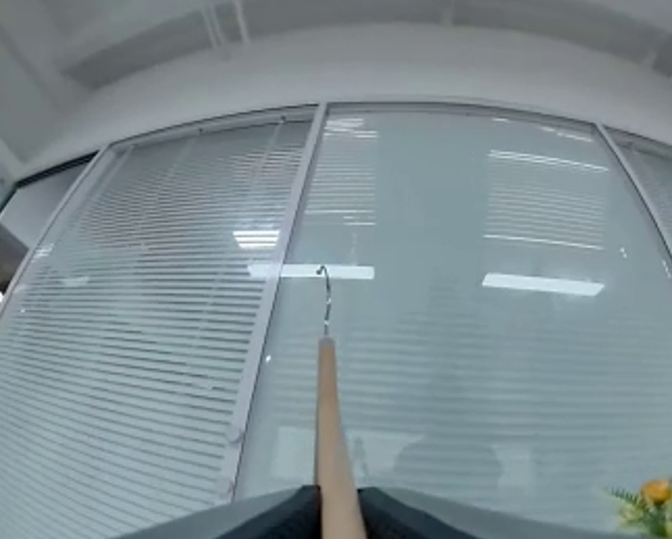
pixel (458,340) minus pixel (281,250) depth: -7 inches
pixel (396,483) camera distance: 18 inches
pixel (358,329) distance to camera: 25 inches
